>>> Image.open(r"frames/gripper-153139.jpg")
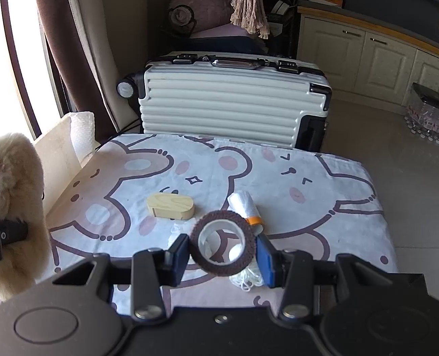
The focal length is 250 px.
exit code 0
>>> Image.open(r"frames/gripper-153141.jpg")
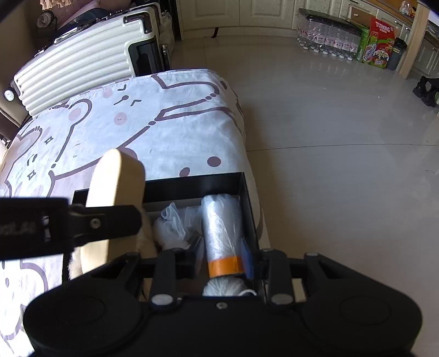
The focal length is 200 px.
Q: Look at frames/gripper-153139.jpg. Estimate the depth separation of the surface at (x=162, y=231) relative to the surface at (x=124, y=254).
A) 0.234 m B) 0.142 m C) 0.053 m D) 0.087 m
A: C
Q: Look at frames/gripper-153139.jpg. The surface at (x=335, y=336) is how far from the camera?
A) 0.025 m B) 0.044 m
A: B
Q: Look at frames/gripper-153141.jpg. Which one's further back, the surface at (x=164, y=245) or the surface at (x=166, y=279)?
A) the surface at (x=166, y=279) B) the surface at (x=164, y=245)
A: B
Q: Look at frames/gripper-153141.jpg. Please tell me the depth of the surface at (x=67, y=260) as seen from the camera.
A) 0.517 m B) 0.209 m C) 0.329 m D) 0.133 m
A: D
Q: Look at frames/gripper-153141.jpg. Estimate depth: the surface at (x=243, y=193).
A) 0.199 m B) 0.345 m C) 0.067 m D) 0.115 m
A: A
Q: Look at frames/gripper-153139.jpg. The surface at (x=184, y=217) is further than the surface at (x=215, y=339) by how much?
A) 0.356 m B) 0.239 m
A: A
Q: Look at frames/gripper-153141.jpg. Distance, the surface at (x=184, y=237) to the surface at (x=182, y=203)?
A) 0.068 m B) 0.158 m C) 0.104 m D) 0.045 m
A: D
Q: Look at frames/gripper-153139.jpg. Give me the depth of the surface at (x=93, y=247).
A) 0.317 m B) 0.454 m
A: A
